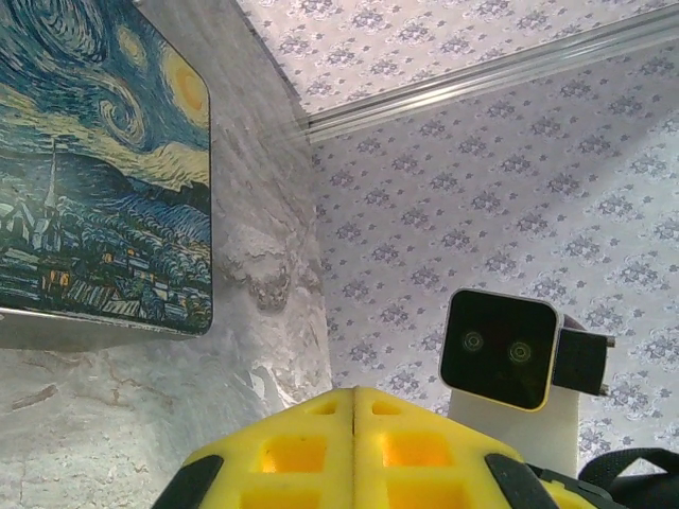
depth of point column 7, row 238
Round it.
14 cm
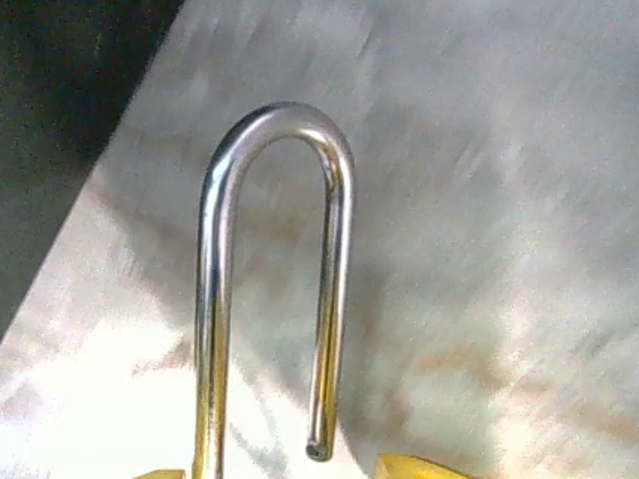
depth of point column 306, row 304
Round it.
10 cm
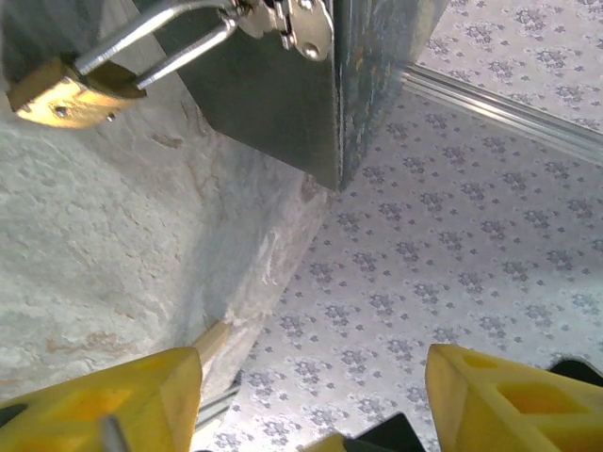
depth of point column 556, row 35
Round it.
60 cm
